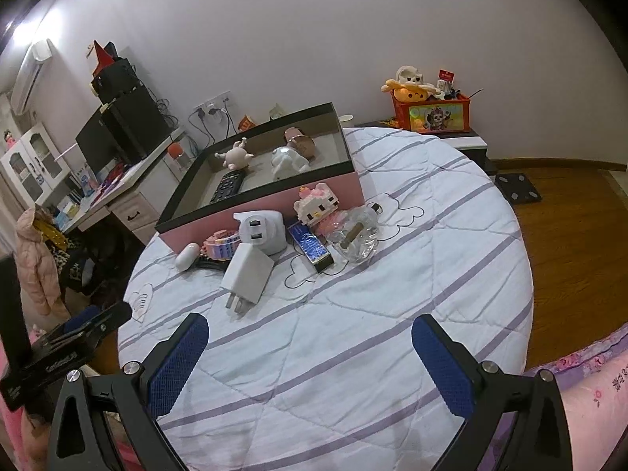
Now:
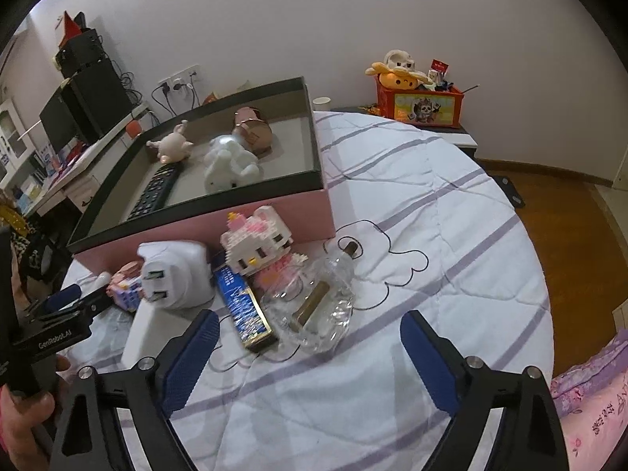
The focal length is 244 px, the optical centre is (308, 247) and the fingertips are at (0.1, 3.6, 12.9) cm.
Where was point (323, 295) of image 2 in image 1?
[360, 231]
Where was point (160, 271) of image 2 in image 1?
[257, 221]
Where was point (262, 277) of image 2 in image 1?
[321, 226]
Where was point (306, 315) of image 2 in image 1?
[350, 239]
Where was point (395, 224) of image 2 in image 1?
[401, 193]
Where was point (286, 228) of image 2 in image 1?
[334, 195]
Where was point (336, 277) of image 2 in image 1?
[368, 219]
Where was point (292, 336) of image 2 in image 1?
[342, 257]
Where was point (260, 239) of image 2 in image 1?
[321, 199]
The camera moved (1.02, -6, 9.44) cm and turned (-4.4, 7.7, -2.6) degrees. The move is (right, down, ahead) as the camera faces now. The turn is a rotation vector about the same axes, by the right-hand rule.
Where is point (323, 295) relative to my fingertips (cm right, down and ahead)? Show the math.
Match in image 1: (360, 231)
Lens distortion: small
Corrected for the turn = (360, 231) rotated by (4.4, -7.7, 2.6) degrees = (328, 214)
Disparity in y = 214 - 295 = -81 px
Pixels from centre = 214 - 247 = -33 px
Depth = (focal length * move down - pixels from centre * move ahead) / disparity = (244 * (-6) - (-33) * 9.44) / (-81) = (-1464 - (-311.52)) / (-81) = -1152.48 / (-81) = 14.2 cm
Right of the camera = (x - centre x) * depth / focal length = (323 - 308) * 14.2 / 244 = 0.9 cm
Down from the camera = (y - centre y) * depth / focal length = (295 - 247) * 14.2 / 244 = 2.8 cm
From the fingertips = (right, down, depth) - fingertips = (0.9, 2.8, 14.2) - (0.1, 3.6, 12.9) = (0.8, -0.8, 1.3) cm
Between the fingers? maybe
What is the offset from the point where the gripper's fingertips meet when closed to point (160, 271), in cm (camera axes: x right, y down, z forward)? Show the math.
Match in image 1: (257, 221)
Lens distortion: large, but it has little effect on this depth
Corrected for the turn = (257, 221) rotated by (4.4, -7.7, 2.6) degrees = (222, 197)
Disparity in y = 197 - 271 = -74 px
Pixels from centre = 197 - 247 = -50 px
Depth = (focal length * move down - pixels from centre * move ahead) / disparity = (244 * (-6) - (-50) * 9.44) / (-74) = (-1464 - (-472)) / (-74) = -992 / (-74) = 13.4 cm
Right of the camera: about -9.4 cm
Down from the camera: about 1.5 cm
From the fingertips = (right, down, depth) - fingertips = (-9.4, 1.5, 13.4) - (0.1, 3.6, 12.9) = (-9.5, -2.1, 0.5) cm
Between the fingers? no
